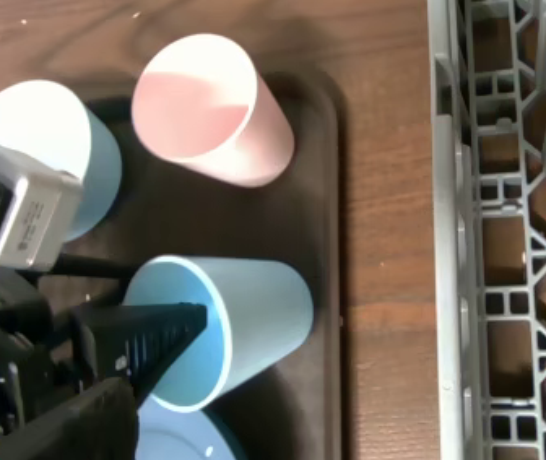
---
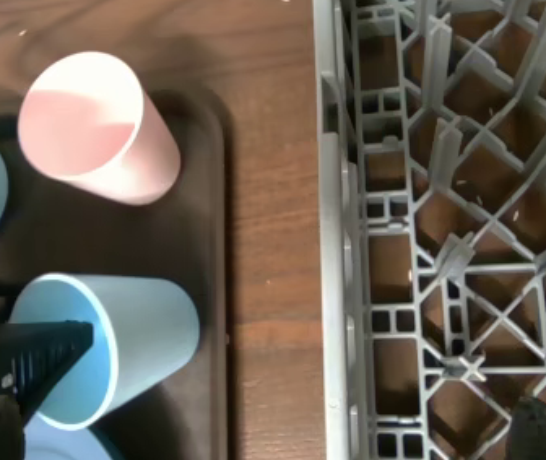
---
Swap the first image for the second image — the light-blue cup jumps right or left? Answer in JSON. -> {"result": "left"}
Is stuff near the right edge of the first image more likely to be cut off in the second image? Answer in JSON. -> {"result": "no"}
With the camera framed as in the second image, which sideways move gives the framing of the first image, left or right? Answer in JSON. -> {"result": "left"}
